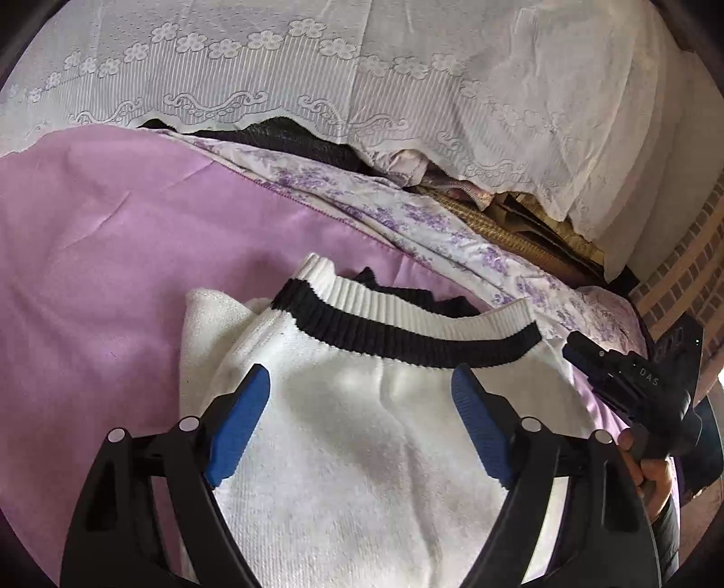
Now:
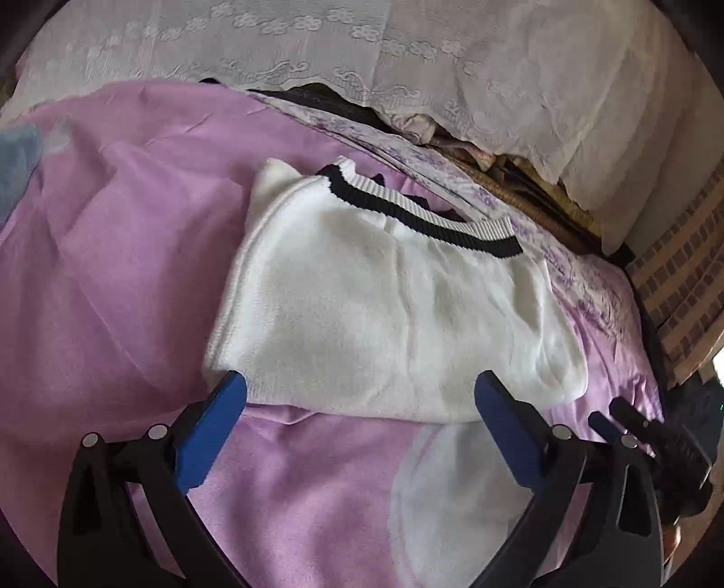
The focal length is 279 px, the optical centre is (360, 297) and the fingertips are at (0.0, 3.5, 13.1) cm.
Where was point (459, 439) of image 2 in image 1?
out of view
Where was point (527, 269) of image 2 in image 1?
[548, 364]
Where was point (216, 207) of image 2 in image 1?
[133, 397]
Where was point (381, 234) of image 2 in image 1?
[377, 406]
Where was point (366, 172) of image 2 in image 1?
[348, 263]
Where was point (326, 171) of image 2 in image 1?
[288, 297]
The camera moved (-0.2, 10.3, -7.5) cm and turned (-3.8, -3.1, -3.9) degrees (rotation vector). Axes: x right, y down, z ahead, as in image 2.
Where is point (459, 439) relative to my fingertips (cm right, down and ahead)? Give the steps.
In image 1: out of view, so can't triangulate
Depth by eye ≈ 13.8 cm
Right of the camera ≈ 5.7 cm
Down from the camera ≈ 8.2 cm
Offset = (right, down, depth) − fingertips = (5.7, 8.2, 13.8) − (0.0, 3.5, 13.1) = (5.7, 4.7, 0.7) cm
If I closed now, would that point be between the fingertips? no
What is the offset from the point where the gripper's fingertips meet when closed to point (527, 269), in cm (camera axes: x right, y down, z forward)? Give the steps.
In image 1: (548, 364)
Lens distortion: too large to triangulate
Depth by eye ≈ 28.9 cm
Right of the camera ≈ 19.9 cm
Down from the camera ≈ -3.3 cm
Offset = (right, down, depth) − fingertips = (19.9, -3.3, 28.9) − (0.0, 3.5, 13.1) = (19.9, -6.8, 15.8) cm
If I closed now, would that point be between the fingertips? no
